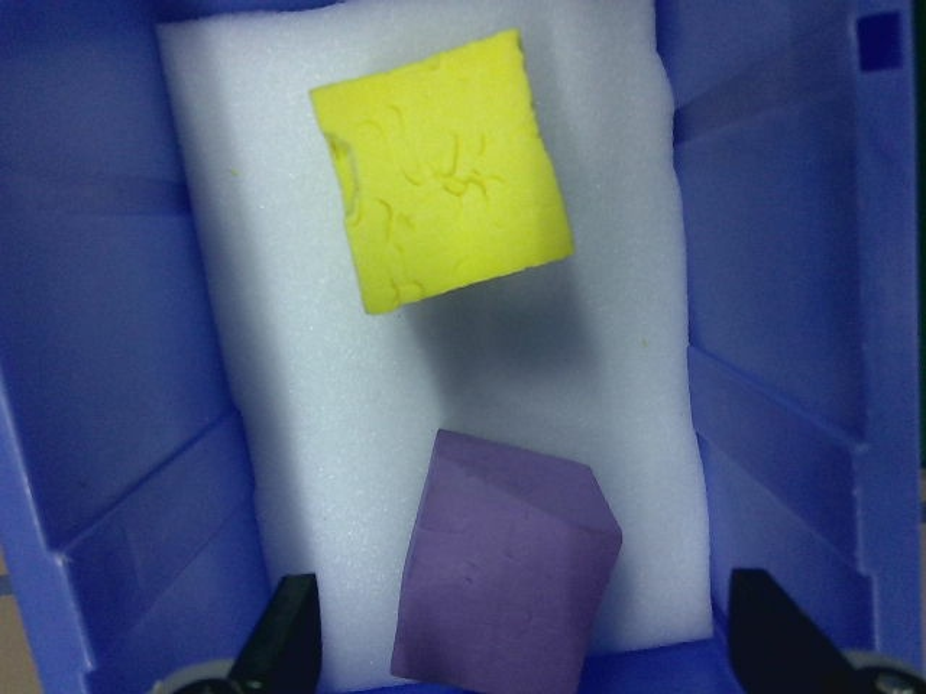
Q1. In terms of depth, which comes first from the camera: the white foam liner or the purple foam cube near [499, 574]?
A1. purple foam cube

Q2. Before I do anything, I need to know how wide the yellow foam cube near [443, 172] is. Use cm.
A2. 5.4

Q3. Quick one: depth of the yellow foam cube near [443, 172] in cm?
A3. 17.3

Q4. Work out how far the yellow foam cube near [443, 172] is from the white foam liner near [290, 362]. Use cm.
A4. 10.5

